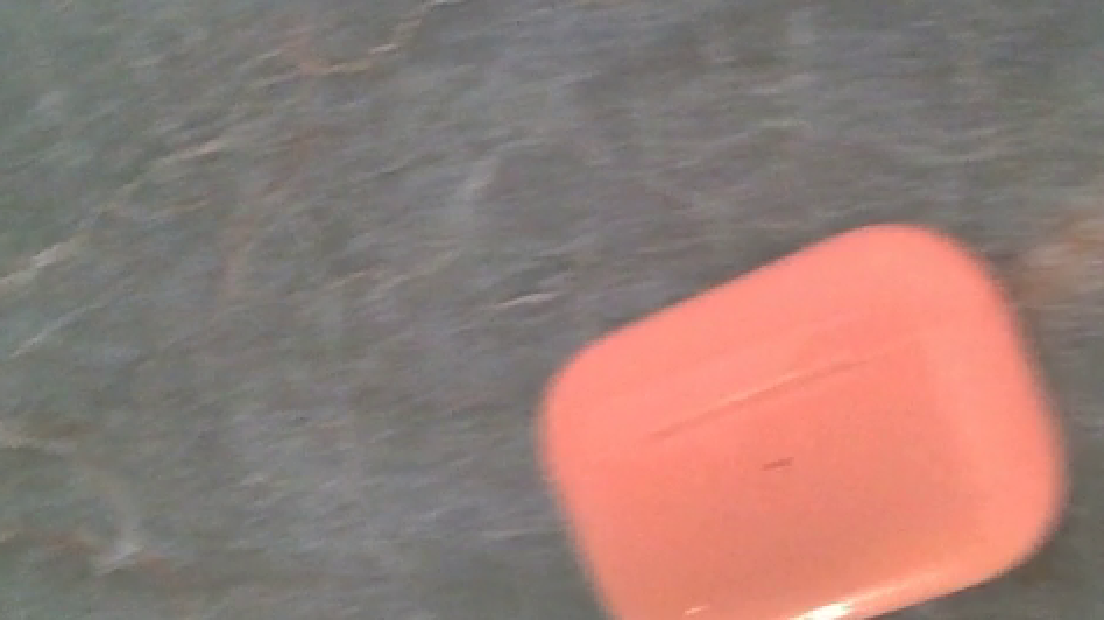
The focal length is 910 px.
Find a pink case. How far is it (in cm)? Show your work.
Location: (807, 444)
Opposite edges: (575, 547), (1033, 357)
Apparent size = √((1033 - 575)² + (547 - 357)²) = 496 px
Physical size ≈ 6.0 cm
Distance from the camera = focal length · physical size / apparent size = 910 · 6.0 / 496 = 11.0 cm
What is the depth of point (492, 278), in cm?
13.5
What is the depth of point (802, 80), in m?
0.120
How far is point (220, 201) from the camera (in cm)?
14.7
